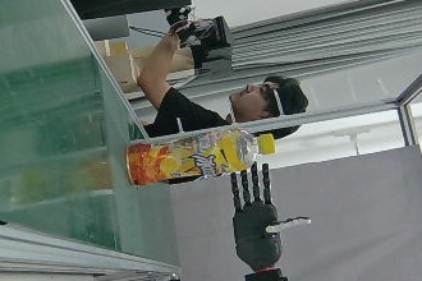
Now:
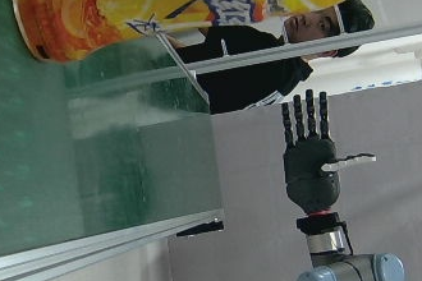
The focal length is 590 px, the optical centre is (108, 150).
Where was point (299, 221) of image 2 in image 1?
[247, 277]
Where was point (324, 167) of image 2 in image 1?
[267, 229]
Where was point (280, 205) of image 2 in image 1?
[230, 267]
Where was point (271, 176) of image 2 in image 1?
[222, 241]
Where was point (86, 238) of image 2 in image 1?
[90, 244]
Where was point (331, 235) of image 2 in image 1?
out of view
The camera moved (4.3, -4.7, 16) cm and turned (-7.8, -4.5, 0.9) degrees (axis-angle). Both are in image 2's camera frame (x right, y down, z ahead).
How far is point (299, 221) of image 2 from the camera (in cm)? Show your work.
Same point in image 1: (247, 277)
Lens distortion: small
Corrected for the turn = (247, 277) rotated by (7.8, 4.5, -0.9) degrees = (295, 194)
Disparity in y = 194 − 221 = -27 px
Pixels from centre = 194 − 150 = 44 px
Depth = (focal length × move down − pixels from centre × move ahead) / disparity = (590 × (-4.7) − 44 × 16) / (-27) = (-2773 − 704) / (-27) = -3477 / (-27) = 128.8 cm
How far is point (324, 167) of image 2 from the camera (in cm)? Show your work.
Same point in image 1: (267, 229)
Lens distortion: small
Corrected for the turn = (267, 229) rotated by (7.8, 4.5, -0.9) degrees = (317, 146)
Disparity in y = 146 − 167 = -21 px
Pixels from centre = 146 − 150 = -4 px
Depth = (focal length × move down − pixels from centre × move ahead) / disparity = (590 × (-4.7) − (-4) × 16) / (-21) = (-2773 − (-64)) / (-21) = -2709 / (-21) = 129.0 cm
